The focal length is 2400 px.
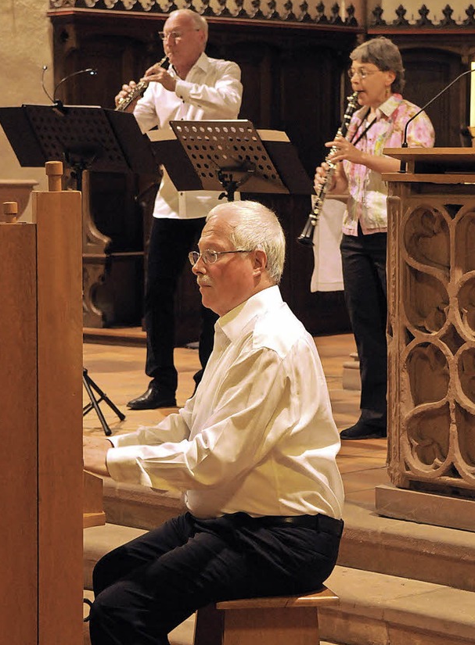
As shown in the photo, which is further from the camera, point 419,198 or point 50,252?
point 419,198

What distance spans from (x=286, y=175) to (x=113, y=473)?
4497mm

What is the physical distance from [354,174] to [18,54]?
659 cm

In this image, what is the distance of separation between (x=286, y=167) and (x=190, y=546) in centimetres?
439

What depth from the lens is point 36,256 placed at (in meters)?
4.82

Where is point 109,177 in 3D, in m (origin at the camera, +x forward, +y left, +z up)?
(16.80, 0.89, 1.01)

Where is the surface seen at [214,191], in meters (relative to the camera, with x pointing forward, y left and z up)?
(11.09, 0.10, 0.60)

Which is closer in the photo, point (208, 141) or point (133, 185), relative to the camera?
point (208, 141)

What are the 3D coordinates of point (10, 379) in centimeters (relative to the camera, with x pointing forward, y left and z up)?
(490, 46, -12)

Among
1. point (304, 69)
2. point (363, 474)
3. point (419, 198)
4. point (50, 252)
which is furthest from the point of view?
point (304, 69)

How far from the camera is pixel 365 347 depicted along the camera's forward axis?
32.3 ft

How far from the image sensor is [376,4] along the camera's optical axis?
60.1 ft

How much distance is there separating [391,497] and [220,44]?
901 cm

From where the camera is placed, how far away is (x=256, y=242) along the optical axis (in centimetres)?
559

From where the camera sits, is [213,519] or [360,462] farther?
[360,462]

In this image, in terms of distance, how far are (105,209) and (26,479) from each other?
1201 centimetres

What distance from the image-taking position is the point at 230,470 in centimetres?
521

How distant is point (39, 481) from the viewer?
193 inches

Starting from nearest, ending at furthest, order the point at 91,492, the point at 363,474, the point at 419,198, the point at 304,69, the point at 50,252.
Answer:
the point at 50,252 → the point at 91,492 → the point at 419,198 → the point at 363,474 → the point at 304,69

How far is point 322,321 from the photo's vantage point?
16688mm

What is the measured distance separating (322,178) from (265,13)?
786cm

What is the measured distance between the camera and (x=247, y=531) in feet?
17.7

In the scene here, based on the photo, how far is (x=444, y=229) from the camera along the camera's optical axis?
7484mm
